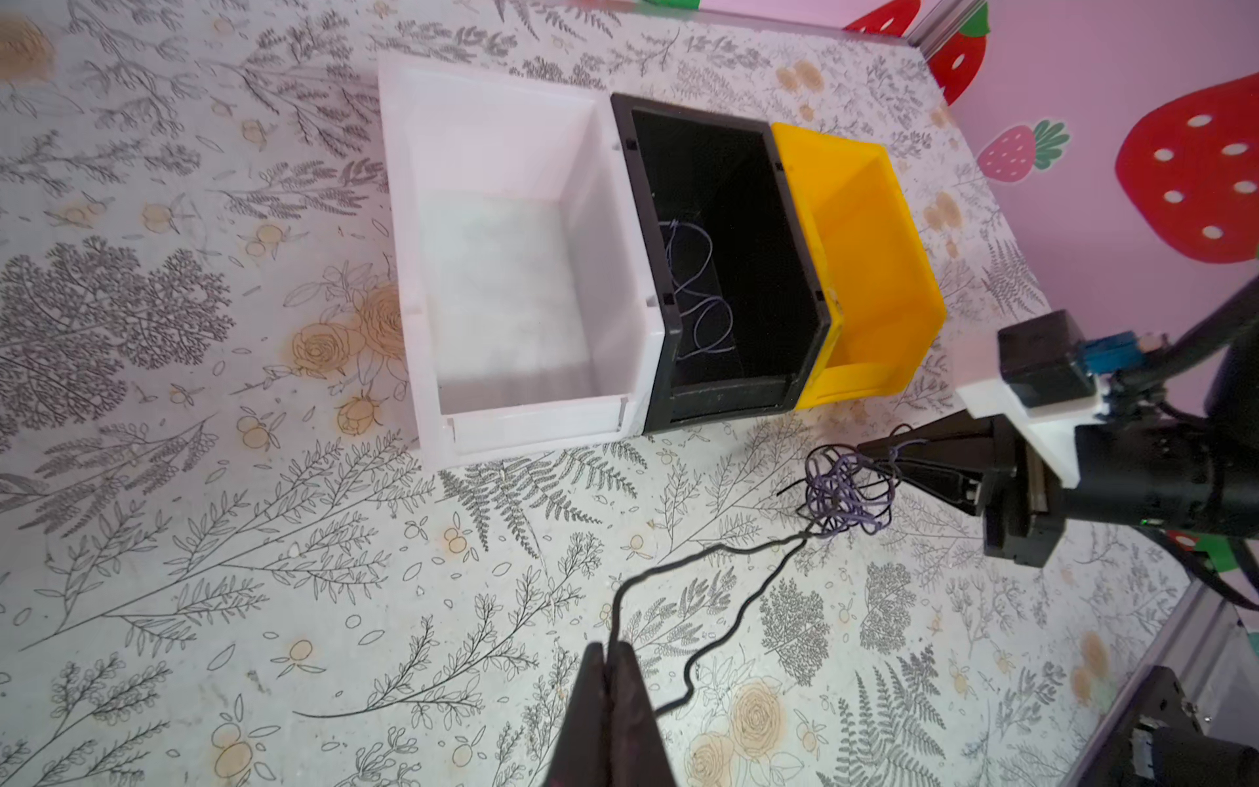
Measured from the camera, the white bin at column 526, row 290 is 285 millimetres away.
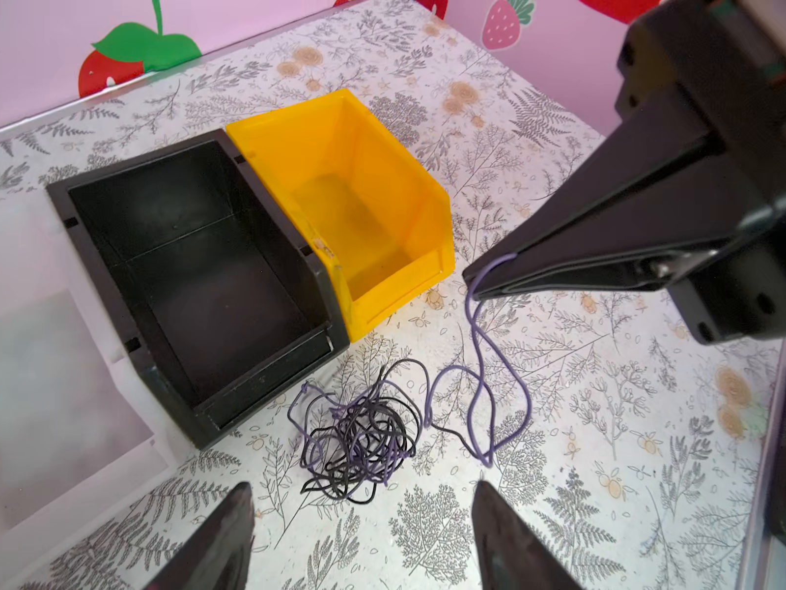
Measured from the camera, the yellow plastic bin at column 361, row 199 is 339 millimetres away.
